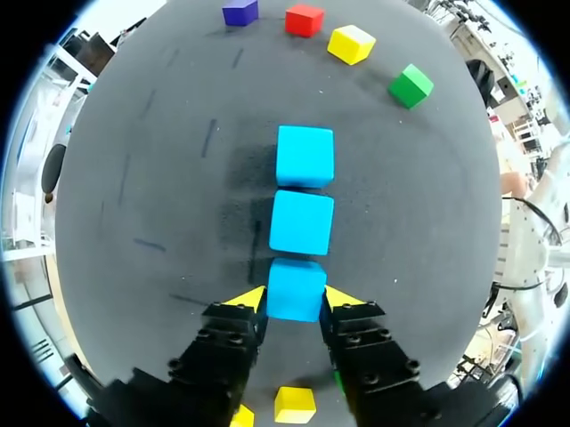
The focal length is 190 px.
Between point 215,321 and point 440,302, the more distant from the lens is point 440,302.
Relative to the camera, point 148,140 sits at a depth of 0.115 m.
Point 355,61 lies at roughly 0.124 m from the camera.
The range from the camera to point 150,193 is 0.115 m.
